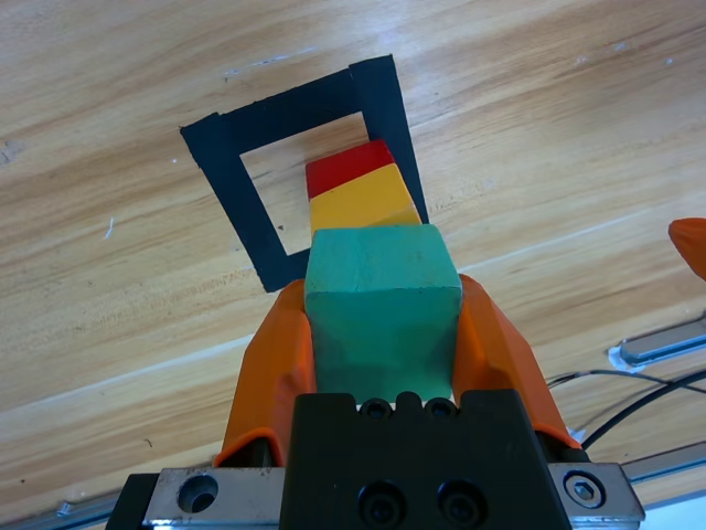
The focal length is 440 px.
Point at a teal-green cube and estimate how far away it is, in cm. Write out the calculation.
Pixel: (383, 292)
Edges: (308, 317), (459, 310)
Apparent size = sqrt((459 - 308)**2 + (317 - 310)**2) = 151 px
True size ~ 4.2 cm
Depth = focal length * true size / apparent size = 440 * 4.2 / 151 = 12.2 cm
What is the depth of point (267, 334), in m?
0.11
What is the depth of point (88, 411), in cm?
29.7
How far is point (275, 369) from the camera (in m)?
0.10
